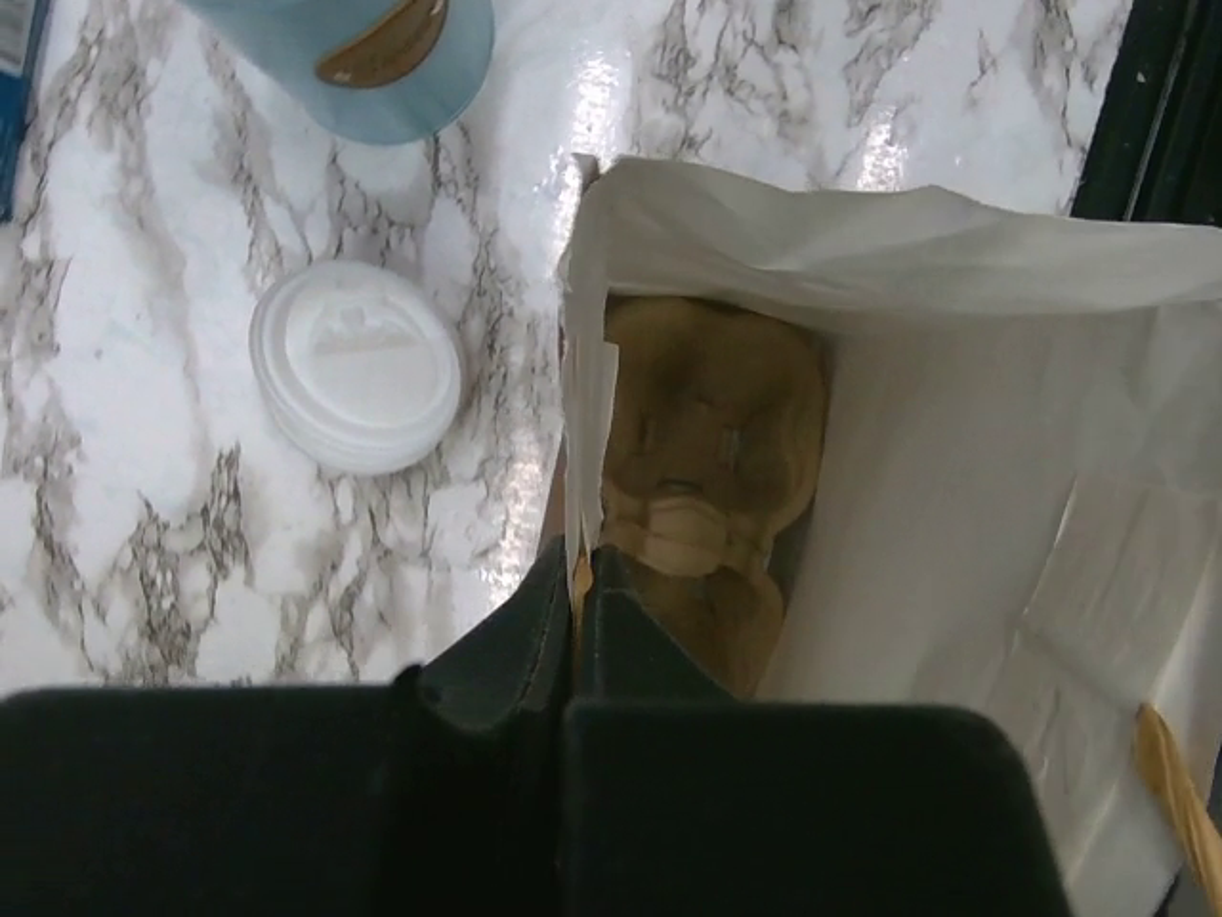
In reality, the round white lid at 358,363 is 9.5 cm wide.
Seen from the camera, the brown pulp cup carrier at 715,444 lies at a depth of 30.7 cm.
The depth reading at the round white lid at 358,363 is 33.5 cm.
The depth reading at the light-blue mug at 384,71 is 28.2 cm.
